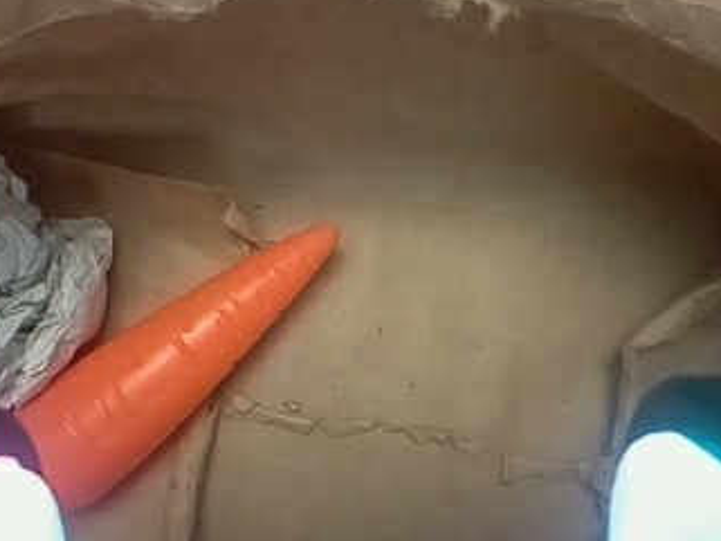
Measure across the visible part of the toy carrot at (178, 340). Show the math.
Real size ≈ 2.4 cm
Opposite edges: (157, 312), (216, 388)
Size in the image = sqrt((216 - 157)^2 + (388 - 312)^2) = 96 px
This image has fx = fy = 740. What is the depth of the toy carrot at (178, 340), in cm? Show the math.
Depth = focal length * real size / size in the image = 740 * 2.4 / 96 = 18.5 cm
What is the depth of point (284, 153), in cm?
20.4
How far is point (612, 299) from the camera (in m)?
0.191
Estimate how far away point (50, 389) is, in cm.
17.6
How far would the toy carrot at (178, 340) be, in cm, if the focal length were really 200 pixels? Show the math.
Depth = focal length * real size / size in the image = 200 * 2.4 / 96 = 5.0 cm
